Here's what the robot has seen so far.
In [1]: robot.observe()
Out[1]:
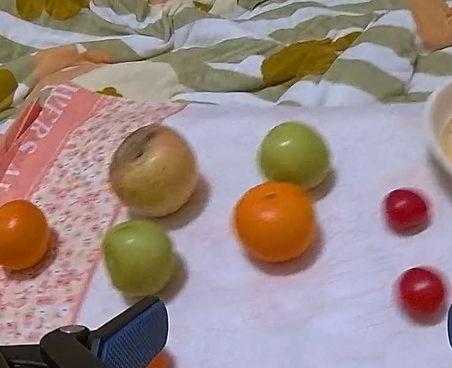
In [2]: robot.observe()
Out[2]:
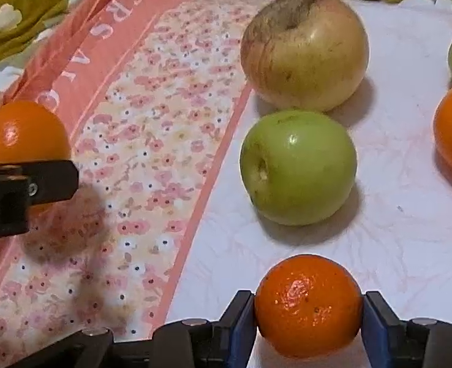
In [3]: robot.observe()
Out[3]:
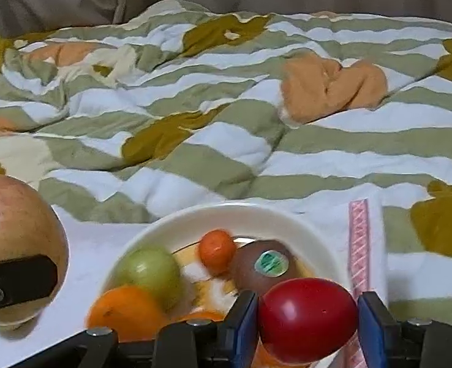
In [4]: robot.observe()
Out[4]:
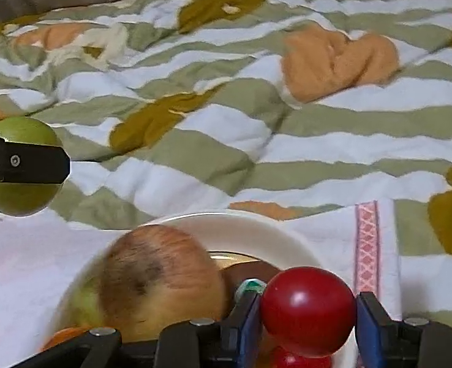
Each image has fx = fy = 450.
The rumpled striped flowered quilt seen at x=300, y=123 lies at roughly 0.741 m from the camera.
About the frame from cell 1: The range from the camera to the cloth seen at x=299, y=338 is 0.271 m.
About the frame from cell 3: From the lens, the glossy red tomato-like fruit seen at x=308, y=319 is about 0.123 m away.
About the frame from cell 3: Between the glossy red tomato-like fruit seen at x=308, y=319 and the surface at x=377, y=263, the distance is 0.258 m.
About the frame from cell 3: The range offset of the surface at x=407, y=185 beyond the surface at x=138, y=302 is 0.312 m.
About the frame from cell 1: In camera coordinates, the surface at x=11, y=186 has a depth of 0.447 m.
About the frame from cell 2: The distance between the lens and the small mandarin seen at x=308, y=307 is 0.126 m.
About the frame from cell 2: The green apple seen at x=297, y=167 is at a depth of 0.189 m.
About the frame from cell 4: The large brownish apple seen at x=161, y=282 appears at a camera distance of 0.221 m.
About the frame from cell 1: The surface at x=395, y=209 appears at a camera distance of 0.304 m.
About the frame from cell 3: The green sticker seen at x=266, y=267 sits 0.327 m from the camera.
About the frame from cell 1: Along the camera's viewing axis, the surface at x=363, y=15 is 0.927 m out.
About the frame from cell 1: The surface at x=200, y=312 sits 0.301 m from the camera.
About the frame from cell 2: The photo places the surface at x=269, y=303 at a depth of 0.132 m.
